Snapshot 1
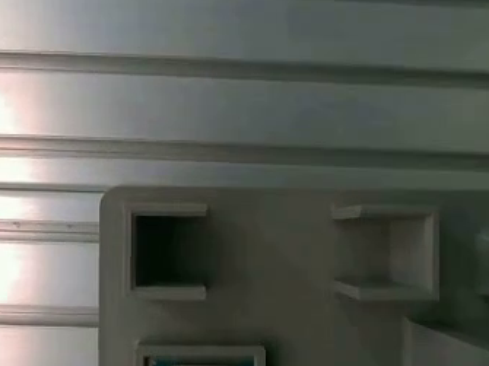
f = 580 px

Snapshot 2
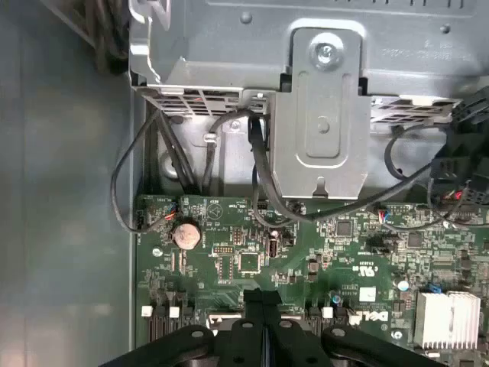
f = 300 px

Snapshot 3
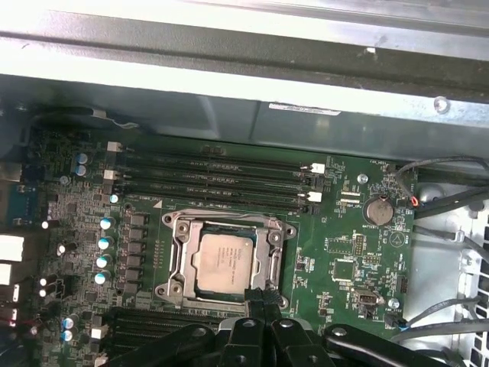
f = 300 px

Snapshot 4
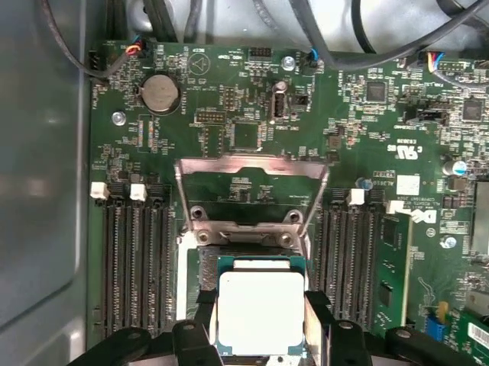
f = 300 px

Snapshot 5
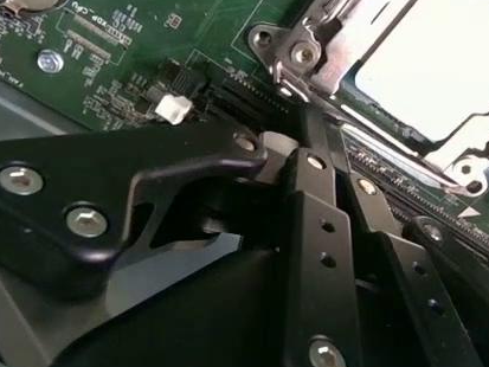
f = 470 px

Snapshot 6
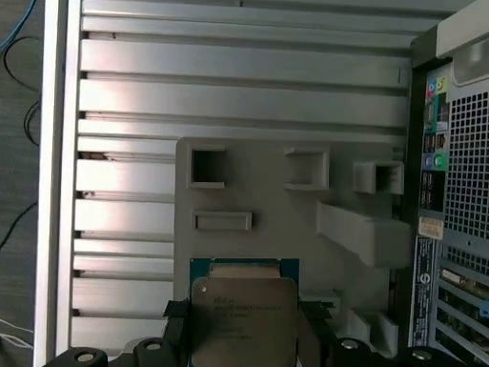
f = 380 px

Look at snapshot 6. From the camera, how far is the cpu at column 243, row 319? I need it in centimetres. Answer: Close to 14.7 centimetres.
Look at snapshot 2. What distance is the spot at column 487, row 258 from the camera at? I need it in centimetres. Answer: Depth: 25.1 centimetres.
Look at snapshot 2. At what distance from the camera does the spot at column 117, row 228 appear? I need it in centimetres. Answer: Maybe 20.8 centimetres.
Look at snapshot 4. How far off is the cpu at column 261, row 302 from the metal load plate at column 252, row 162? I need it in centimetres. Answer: 7.7 centimetres
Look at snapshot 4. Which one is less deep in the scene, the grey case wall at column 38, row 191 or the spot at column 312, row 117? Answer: The nearer one is the grey case wall at column 38, row 191.
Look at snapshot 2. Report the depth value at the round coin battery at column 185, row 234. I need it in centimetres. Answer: Roughly 22.9 centimetres.
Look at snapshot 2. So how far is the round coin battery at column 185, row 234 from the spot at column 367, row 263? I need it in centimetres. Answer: Close to 14.8 centimetres.
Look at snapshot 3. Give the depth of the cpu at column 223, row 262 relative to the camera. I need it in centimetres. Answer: Roughly 22.9 centimetres from the viewpoint.
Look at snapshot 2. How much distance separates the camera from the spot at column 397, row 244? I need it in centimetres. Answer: Roughly 24.5 centimetres.
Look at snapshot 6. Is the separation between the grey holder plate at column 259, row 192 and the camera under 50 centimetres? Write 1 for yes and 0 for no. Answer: 1
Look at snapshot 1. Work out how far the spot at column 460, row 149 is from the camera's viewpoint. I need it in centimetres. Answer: Approximately 28.7 centimetres.
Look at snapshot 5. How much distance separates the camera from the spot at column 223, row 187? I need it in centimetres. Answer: About 10.8 centimetres from the camera.
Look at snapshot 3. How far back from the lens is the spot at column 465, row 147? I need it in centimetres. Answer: Close to 17.5 centimetres.
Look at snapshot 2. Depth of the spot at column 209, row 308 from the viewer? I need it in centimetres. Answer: Depth: 23.9 centimetres.
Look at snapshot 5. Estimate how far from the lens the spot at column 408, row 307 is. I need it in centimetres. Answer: 8.0 centimetres, roughly.
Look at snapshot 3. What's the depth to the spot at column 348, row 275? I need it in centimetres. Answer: Close to 23.9 centimetres.
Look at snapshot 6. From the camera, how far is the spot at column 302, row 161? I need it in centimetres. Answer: Estimated at 37.6 centimetres.
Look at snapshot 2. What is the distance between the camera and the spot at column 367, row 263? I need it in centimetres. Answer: I'd estimate 24.5 centimetres.
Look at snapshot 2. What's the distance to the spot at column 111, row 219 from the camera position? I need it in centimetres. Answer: That's 20.0 centimetres.
